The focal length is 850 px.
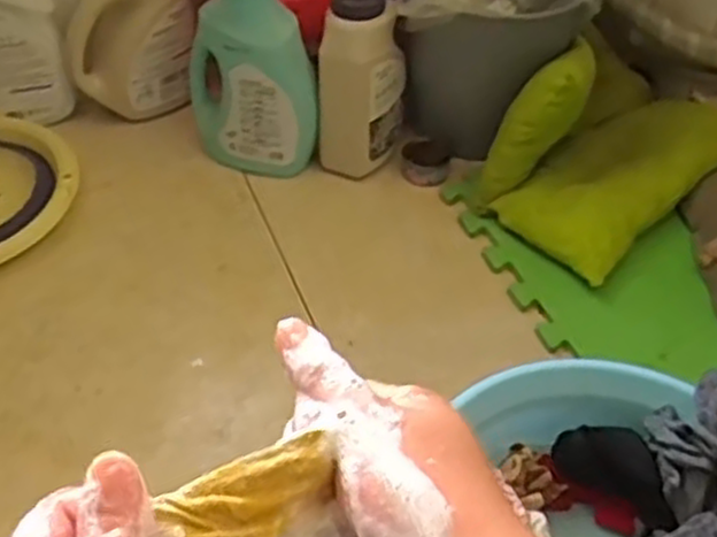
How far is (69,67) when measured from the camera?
1155mm

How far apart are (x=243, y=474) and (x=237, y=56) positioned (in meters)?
0.842

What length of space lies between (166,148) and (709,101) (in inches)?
30.40

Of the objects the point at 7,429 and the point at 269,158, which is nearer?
the point at 7,429

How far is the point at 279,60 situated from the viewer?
1039 mm

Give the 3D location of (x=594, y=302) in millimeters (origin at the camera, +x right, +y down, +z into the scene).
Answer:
(276, 40, 1006)

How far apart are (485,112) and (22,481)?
2.632 feet

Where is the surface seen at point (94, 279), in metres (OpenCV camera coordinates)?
(-0.321, 0.014, 1.015)

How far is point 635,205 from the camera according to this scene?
41.47 inches

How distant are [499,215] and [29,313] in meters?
0.585

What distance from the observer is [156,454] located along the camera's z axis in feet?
2.814

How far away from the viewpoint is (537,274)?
40.45 inches

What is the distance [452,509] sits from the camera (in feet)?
0.841

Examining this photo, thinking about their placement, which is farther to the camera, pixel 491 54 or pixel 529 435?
pixel 491 54

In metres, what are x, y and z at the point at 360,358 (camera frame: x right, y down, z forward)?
(0.002, 0.104, 0.982)

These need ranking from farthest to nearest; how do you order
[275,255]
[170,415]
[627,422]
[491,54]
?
[491,54], [275,255], [170,415], [627,422]

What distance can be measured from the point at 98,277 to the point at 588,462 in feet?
1.966

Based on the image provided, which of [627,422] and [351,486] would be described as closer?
[351,486]

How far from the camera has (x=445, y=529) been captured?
0.252m

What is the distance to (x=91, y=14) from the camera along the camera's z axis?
44.68 inches

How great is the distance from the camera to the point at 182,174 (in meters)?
1.151

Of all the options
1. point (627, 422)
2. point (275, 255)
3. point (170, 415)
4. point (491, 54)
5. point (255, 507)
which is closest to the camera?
point (255, 507)
